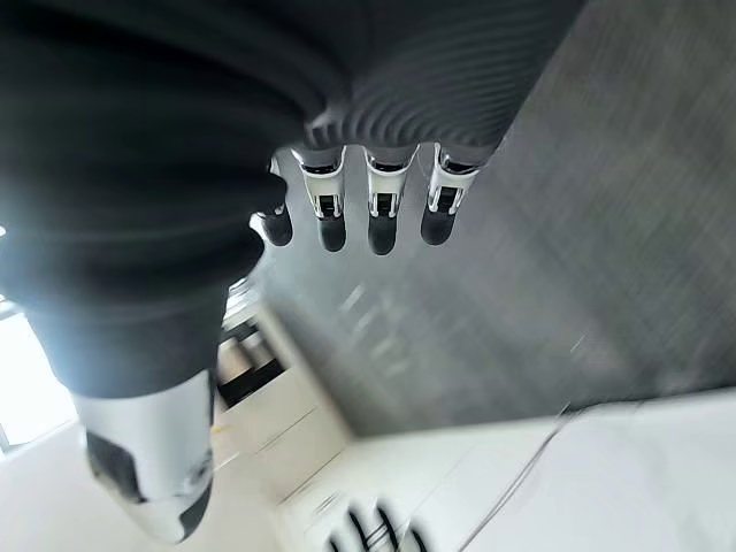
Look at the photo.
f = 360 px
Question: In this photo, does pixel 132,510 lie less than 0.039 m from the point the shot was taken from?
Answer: No

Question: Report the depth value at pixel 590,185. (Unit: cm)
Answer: 58.9 cm

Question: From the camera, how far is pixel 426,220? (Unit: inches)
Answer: 7.6 in

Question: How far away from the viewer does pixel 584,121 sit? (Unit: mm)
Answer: 552 mm

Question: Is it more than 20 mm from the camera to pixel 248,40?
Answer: Yes

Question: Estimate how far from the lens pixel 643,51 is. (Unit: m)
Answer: 0.465 m

